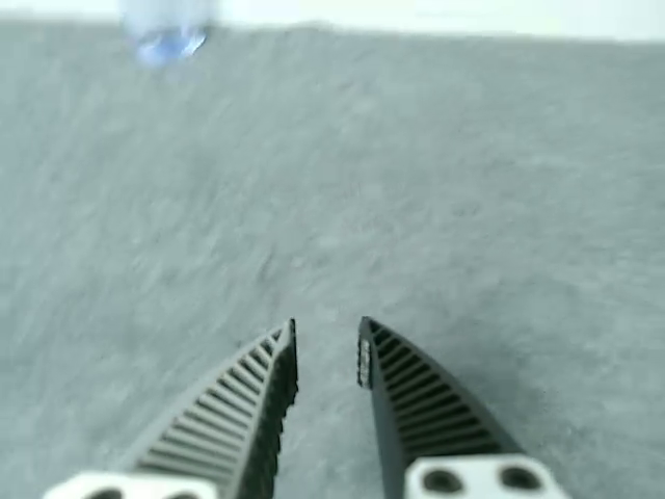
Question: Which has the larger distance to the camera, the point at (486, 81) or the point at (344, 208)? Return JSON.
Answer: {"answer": "point at (486, 81)"}

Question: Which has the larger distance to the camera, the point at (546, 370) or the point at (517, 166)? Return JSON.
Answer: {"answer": "point at (517, 166)"}

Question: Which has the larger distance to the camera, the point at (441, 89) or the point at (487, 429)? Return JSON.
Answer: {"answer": "point at (441, 89)"}

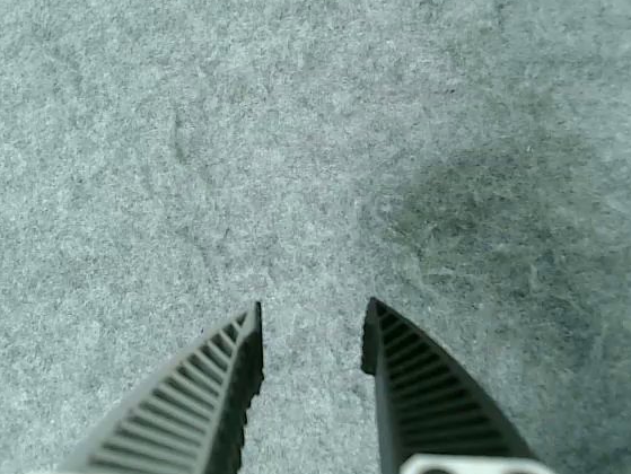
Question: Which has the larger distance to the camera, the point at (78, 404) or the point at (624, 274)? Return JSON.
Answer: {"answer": "point at (78, 404)"}

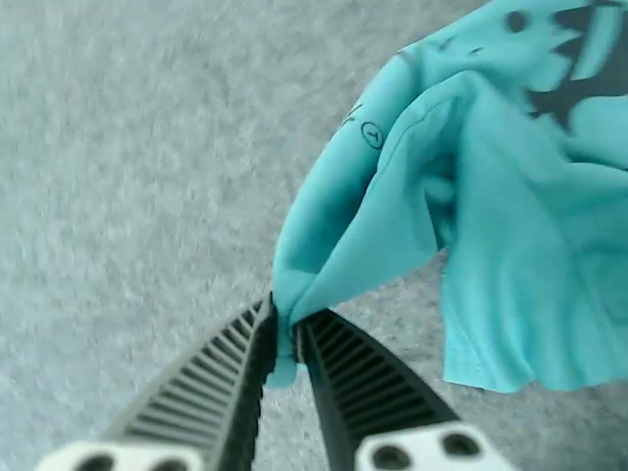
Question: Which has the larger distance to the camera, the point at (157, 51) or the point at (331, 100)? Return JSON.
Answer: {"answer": "point at (157, 51)"}

